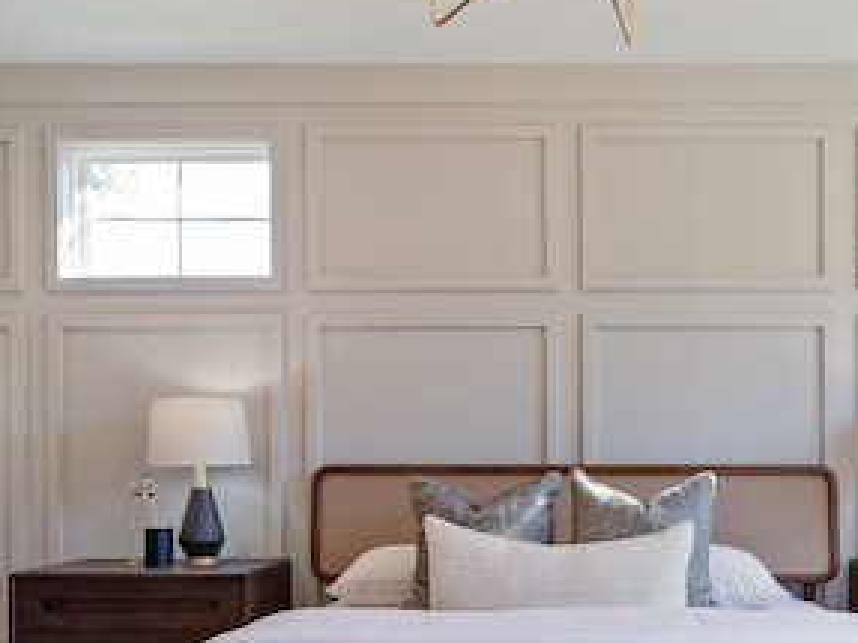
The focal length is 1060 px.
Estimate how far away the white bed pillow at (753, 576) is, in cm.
353.3
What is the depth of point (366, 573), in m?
3.57
